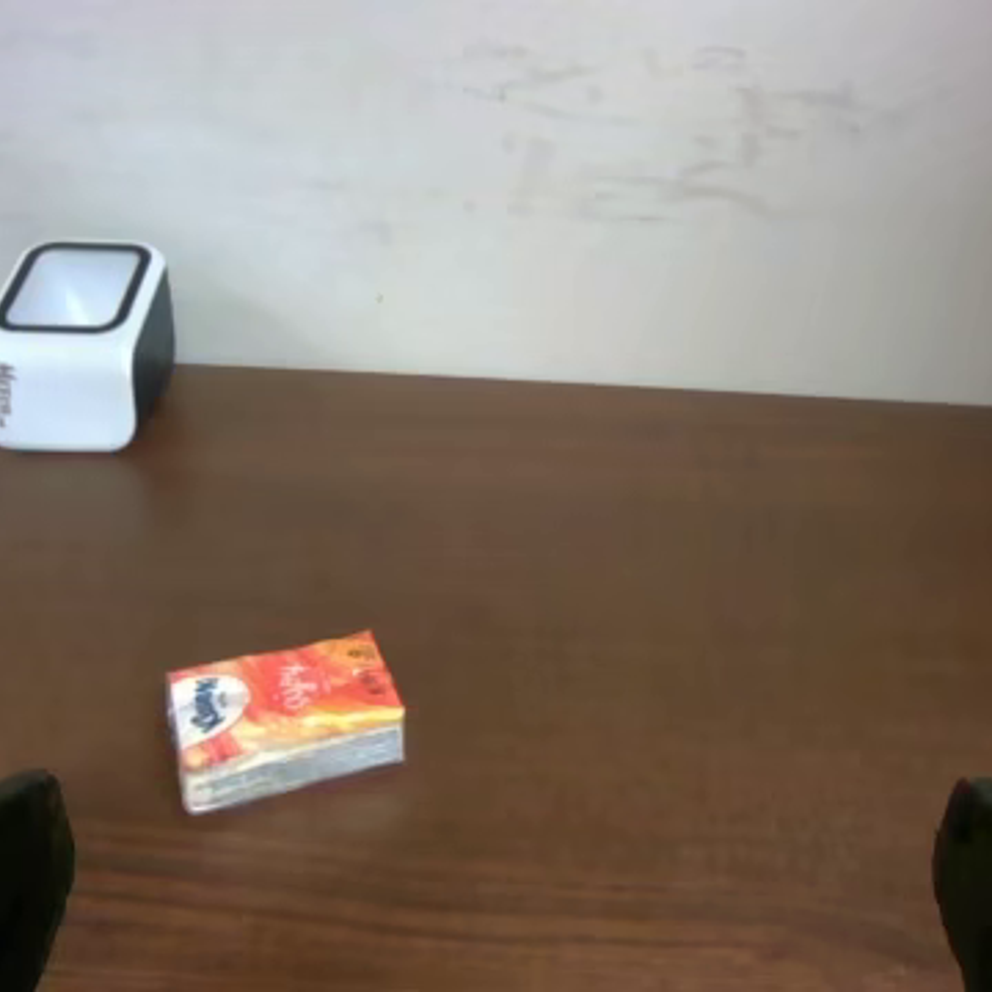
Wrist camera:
Question: Is 50 cm more than the distance from the fingertips to the red packet at <282, 715>? (Y/N)
Answer: Y

